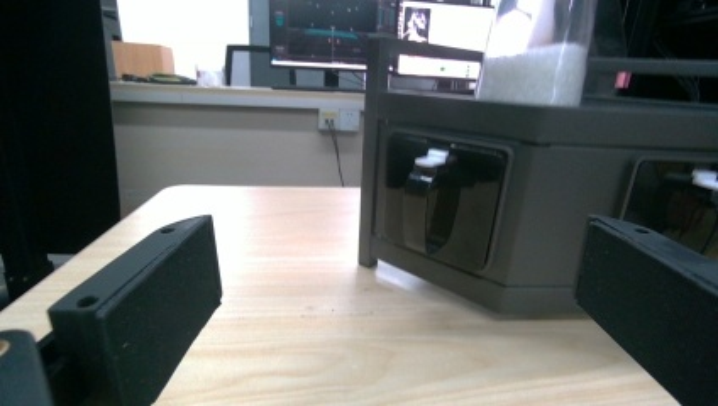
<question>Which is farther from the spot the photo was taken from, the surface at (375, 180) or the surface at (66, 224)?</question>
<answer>The surface at (66, 224).</answer>
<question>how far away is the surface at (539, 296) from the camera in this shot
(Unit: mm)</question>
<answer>198 millimetres.</answer>
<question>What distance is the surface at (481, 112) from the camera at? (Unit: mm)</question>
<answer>181 millimetres.</answer>
